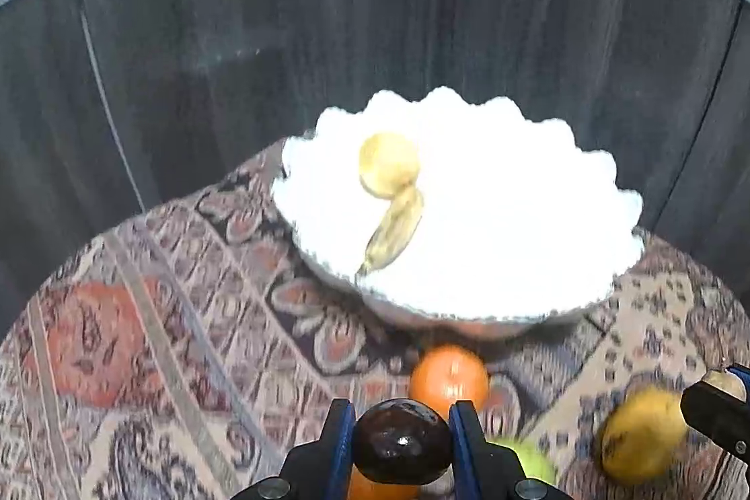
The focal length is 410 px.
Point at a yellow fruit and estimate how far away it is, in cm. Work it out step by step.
Location: (389, 164)
Endpoints: (359, 165), (420, 165)
Apparent size = 420 - 359 = 61 px
Actual size ~ 5.1 cm
Distance = focal length * actual size / apparent size = 410 * 5.1 / 61 = 34.3 cm
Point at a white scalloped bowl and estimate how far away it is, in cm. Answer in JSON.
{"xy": [508, 188], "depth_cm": 37.7}
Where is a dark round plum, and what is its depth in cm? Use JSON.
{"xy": [400, 440], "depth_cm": 10.6}
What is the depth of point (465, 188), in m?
0.38
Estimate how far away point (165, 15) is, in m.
0.28
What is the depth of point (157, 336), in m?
0.26
